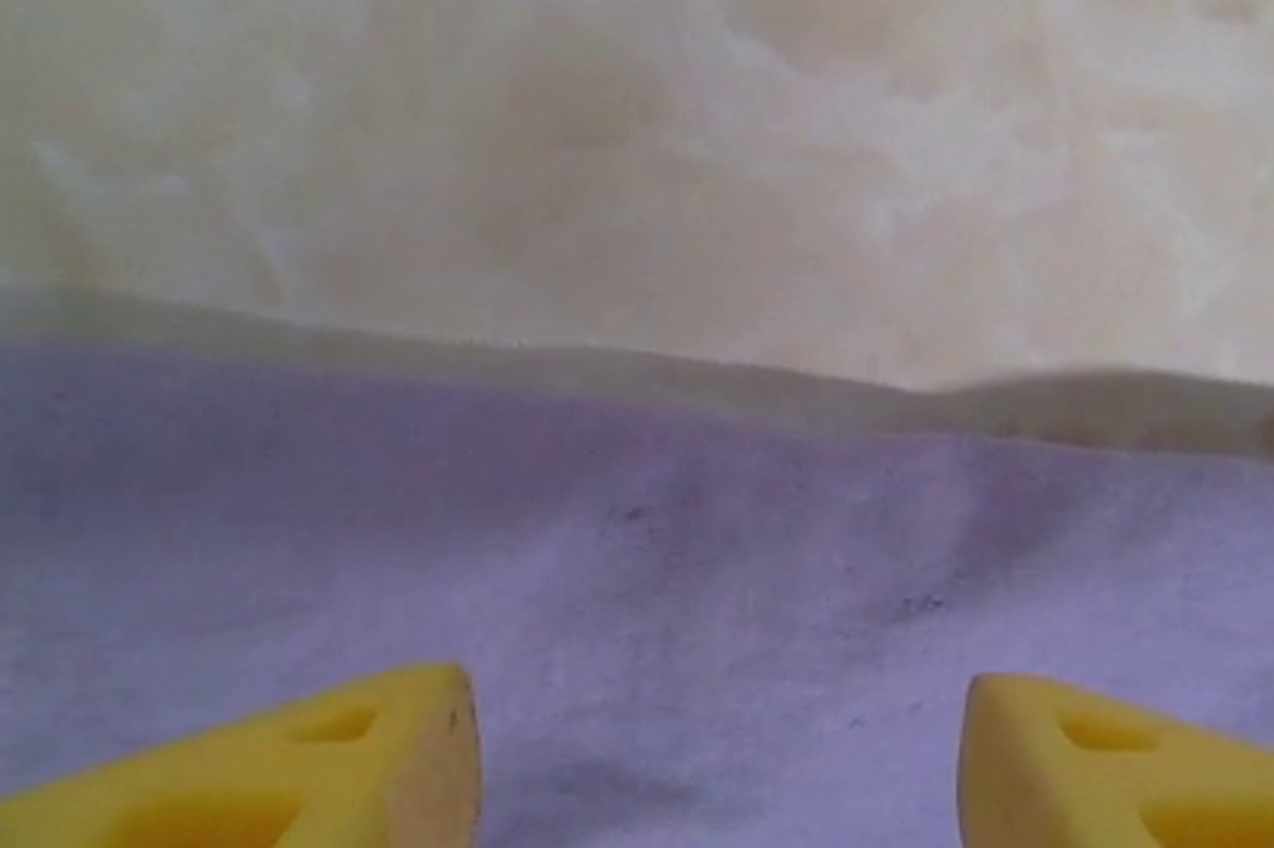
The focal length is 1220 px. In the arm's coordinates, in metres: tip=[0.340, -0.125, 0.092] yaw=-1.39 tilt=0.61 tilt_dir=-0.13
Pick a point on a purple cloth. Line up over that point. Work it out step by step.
Purple cloth: pixel (63, 556)
Going straight down, the gripper lands at: (609, 610)
Error right in the image ≈ -0.070 m
Error up in the image ≈ 0.007 m
Image right, in the arm's axes = (cos(yaw), sin(yaw)) = (cos(-1.39), sin(-1.39)) = (0.180, -0.984)
Image up, in the arm's axes = (-sin(yaw), cos(yaw)) = (0.984, 0.180)
Move = error right × image right + error up × image up = -0.070 × (0.180, -0.984) + 0.007 × (0.984, 0.180) = (-0.006, 0.070) m
Target = tip + move = (0.340, -0.125) + (-0.006, 0.070) = (0.334, -0.055) m
Distance to move = √((-0.006)² + 0.070²) = 0.070 m
Lined up before the move (within 0.02 m)? 0.070 ≥ 0.02, so no
